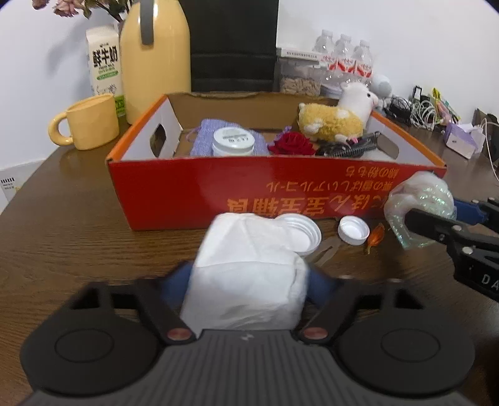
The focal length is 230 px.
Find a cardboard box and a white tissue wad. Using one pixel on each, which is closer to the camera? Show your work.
Cardboard box: at (162, 189), depth ~ 16.3 cm
White tissue wad: at (248, 279), depth ~ 12.8 cm
Depths: 12.8 < 16.3
Closer: white tissue wad
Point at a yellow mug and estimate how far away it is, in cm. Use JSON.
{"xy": [92, 119], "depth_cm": 30.0}
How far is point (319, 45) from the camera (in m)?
0.518
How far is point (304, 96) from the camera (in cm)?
34.4
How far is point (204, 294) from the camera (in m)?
0.122
